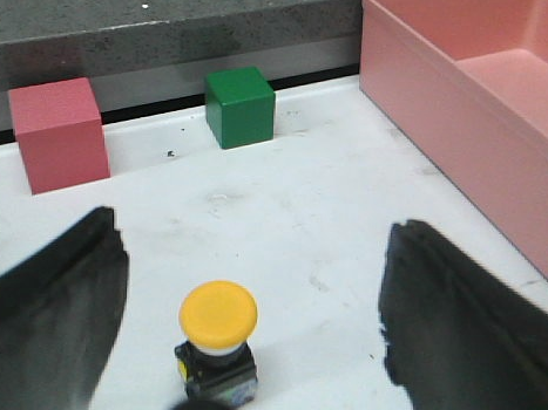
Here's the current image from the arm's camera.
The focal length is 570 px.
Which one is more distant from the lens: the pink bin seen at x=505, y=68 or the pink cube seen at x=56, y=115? The pink bin.
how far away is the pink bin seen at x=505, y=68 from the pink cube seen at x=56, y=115 I get 45.6 centimeters.
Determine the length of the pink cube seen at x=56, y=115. Around 8.1 centimeters, longest side.
